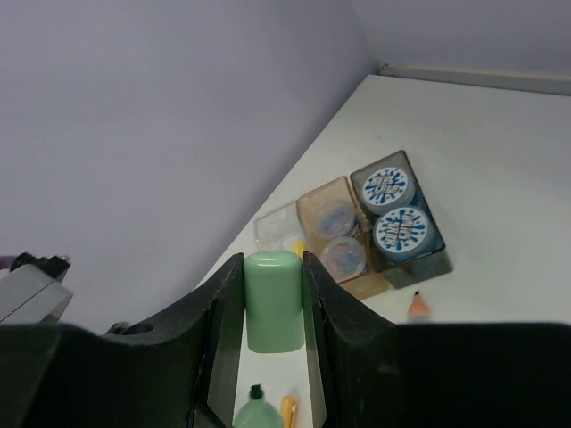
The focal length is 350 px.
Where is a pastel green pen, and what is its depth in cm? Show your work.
Position in the image: (272, 272)
Edges: (272, 251), (275, 352)
Size in pixels = √((275 - 272)² + (352 - 251)²) = 101 px
Real size ≈ 4.0 cm
Distance = focal length × real size / size in pixels = 350 × 4.0 / 101 = 13.9 cm
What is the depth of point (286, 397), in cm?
42.5
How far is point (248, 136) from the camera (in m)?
0.629
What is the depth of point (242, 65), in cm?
57.1
